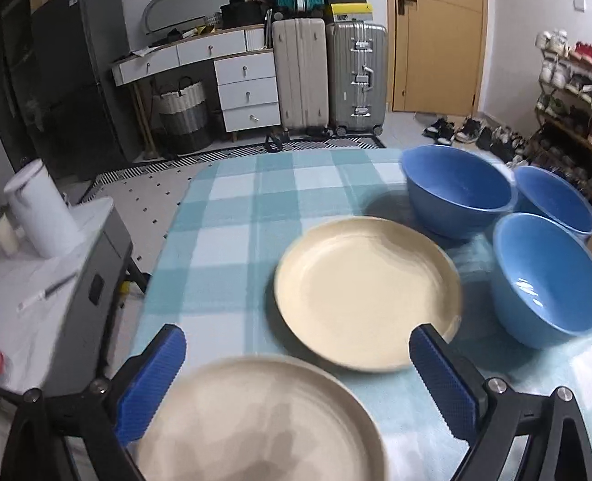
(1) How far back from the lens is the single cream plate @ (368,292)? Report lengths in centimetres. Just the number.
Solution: 29.3
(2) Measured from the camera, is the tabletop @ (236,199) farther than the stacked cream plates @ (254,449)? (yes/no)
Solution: yes
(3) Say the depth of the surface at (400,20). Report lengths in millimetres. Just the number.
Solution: 1483
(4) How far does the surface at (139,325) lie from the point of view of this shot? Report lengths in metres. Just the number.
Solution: 0.277
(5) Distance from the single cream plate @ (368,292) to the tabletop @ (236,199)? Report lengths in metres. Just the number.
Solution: 0.261
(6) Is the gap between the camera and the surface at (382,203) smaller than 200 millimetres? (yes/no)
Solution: no
